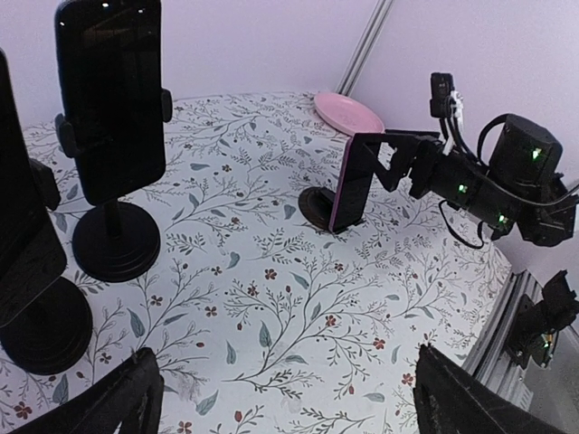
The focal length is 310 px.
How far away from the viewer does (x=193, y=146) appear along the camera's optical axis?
0.504m

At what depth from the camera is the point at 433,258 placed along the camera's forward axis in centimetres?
51.4

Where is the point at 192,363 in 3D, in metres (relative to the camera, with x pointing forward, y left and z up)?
(0.278, 0.096, -0.153)

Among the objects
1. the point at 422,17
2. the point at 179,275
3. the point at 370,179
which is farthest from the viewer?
the point at 422,17

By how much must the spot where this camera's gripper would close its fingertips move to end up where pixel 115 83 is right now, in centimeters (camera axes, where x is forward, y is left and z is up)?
(7.1, 11.0, 13.4)

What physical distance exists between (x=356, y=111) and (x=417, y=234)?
0.412m

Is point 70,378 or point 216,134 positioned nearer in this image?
point 70,378

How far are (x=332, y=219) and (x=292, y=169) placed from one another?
156mm

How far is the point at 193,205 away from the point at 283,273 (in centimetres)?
15.6

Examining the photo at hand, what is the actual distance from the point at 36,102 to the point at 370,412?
680 mm

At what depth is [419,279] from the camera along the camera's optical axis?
46.3 cm

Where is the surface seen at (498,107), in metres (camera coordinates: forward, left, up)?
(0.571, -0.490, 0.245)

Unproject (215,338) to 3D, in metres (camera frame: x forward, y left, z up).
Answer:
(0.305, 0.075, -0.134)

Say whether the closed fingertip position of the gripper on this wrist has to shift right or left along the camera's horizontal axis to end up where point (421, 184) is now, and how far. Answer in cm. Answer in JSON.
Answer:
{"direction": "right", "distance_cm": 14.5}

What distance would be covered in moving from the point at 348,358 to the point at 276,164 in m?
0.346

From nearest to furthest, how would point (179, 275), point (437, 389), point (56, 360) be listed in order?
point (437, 389) → point (56, 360) → point (179, 275)

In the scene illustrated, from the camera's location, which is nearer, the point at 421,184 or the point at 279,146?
the point at 421,184

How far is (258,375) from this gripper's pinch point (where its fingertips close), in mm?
232

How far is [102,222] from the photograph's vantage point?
12.70 inches

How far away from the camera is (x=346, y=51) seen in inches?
30.78

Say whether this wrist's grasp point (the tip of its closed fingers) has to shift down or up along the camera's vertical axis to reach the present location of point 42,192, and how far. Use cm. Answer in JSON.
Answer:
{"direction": "up", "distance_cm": 6.3}

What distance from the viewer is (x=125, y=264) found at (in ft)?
1.019

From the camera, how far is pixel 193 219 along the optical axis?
1.317 ft

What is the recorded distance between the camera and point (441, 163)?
0.306 meters

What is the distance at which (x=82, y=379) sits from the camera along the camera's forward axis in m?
0.223

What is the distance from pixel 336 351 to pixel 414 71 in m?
0.711

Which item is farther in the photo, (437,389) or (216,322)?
(216,322)
